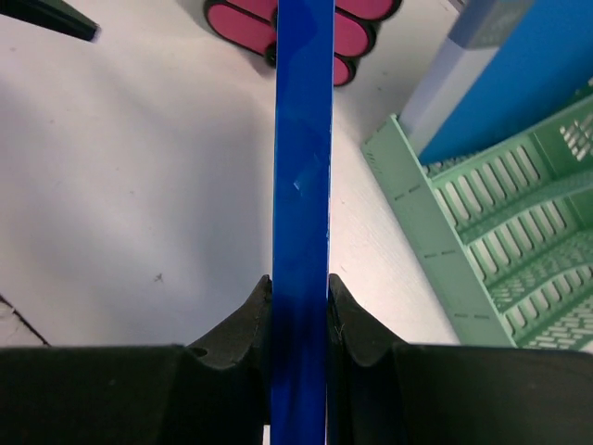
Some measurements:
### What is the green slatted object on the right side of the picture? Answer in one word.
basket

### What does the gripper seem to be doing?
holding a blue strip-like object

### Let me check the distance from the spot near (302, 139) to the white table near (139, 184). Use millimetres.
330 mm.

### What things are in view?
black gripper, blue strip-like object, green slatted basket, blue and white object, pink and black objects, white table

